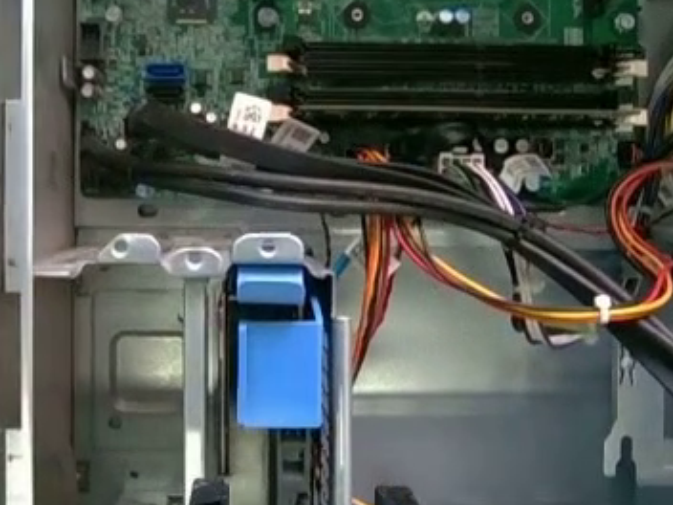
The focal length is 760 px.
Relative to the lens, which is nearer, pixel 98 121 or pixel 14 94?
pixel 14 94

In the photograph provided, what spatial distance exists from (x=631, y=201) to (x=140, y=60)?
221mm

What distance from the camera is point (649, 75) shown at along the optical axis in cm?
35.6

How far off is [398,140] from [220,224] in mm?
86

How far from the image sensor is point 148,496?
0.340 metres

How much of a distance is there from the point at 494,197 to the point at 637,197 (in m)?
0.080

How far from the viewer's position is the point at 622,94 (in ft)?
1.072

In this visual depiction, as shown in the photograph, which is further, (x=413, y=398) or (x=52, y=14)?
(x=413, y=398)

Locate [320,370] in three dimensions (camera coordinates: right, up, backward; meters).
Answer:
(-0.004, -0.030, -0.194)

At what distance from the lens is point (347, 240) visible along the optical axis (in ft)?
0.966

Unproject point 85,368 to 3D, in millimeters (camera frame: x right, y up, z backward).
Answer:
(-114, -52, -335)

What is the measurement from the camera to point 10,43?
0.166m

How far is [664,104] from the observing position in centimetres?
33.9

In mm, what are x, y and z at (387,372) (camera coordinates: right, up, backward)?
(23, -55, -356)

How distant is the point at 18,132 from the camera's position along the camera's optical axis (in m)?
0.169

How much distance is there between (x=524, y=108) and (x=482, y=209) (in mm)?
75

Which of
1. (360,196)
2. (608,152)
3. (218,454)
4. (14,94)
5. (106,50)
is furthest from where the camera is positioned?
(608,152)

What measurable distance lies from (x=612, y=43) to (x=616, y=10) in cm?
2.4

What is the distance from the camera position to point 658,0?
1.168 feet

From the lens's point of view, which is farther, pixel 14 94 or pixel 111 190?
pixel 111 190

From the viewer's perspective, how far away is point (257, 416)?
0.622 feet

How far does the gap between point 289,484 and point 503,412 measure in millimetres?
191

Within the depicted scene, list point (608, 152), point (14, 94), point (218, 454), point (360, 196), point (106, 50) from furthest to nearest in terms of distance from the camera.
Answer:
point (608, 152) > point (106, 50) > point (360, 196) > point (218, 454) > point (14, 94)
